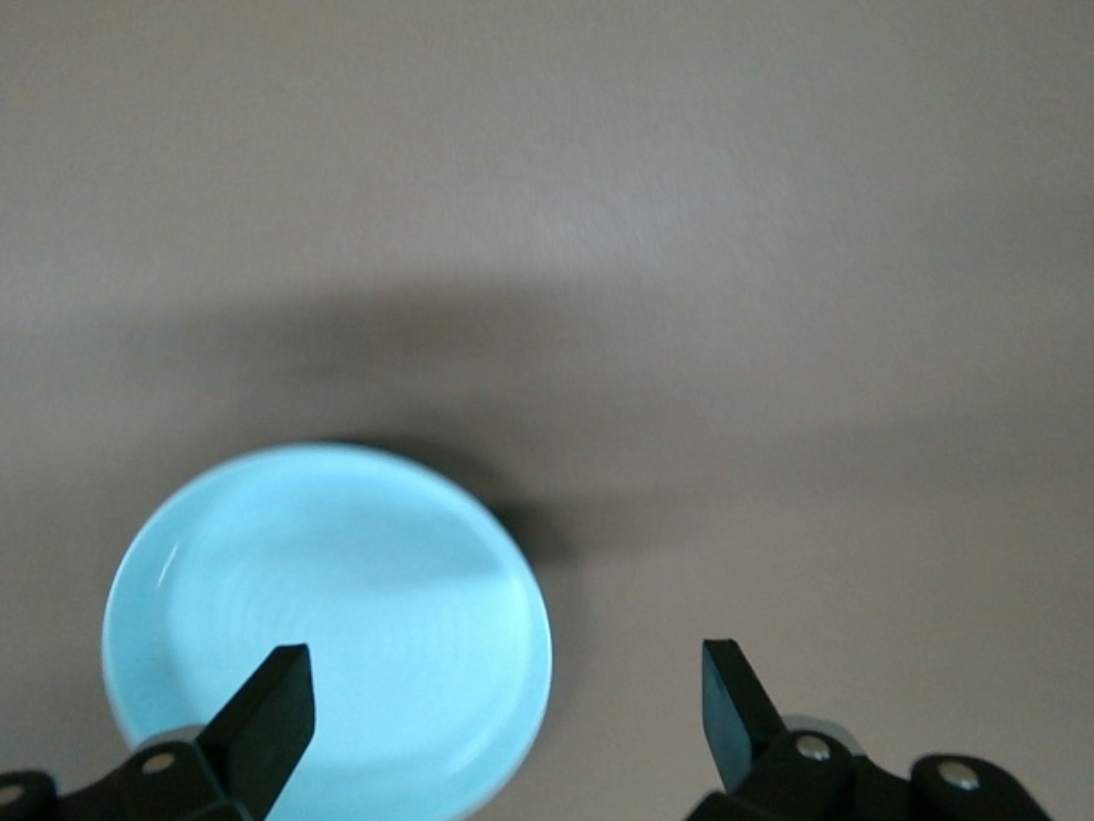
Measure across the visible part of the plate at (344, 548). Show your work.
Physical span: about 18.6 cm
Edges: (103, 631), (549, 631)
Apparent span = 549 - 103 = 446 px
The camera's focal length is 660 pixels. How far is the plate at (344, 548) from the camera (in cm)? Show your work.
Depth = focal length * physical span / apparent span = 660 * 18.6 / 446 = 27.5 cm
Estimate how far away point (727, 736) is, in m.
0.126
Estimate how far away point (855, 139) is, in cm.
26.8
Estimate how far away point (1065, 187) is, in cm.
27.5
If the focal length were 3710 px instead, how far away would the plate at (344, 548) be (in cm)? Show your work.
Depth = focal length * physical span / apparent span = 3710 * 18.6 / 446 = 154.7 cm
